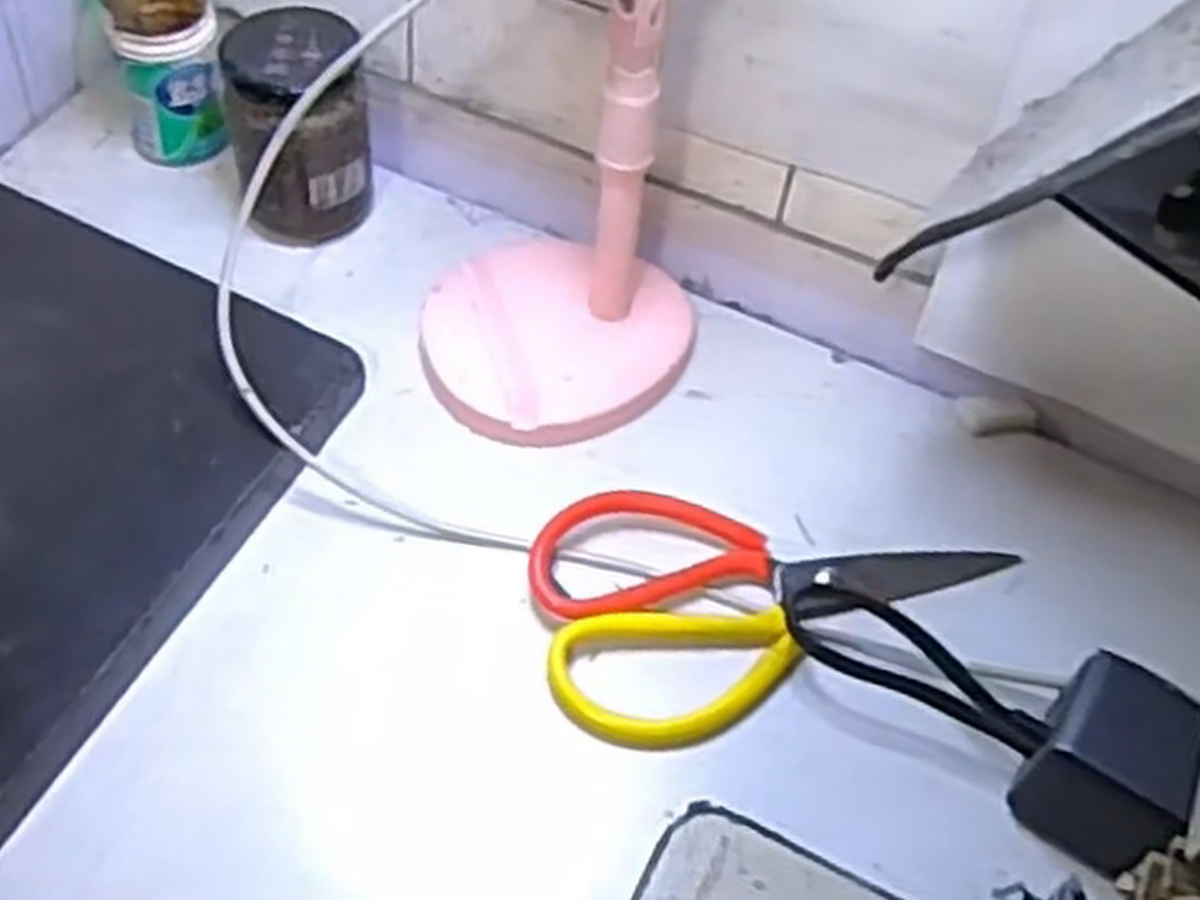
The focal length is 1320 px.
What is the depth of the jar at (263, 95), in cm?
64.3
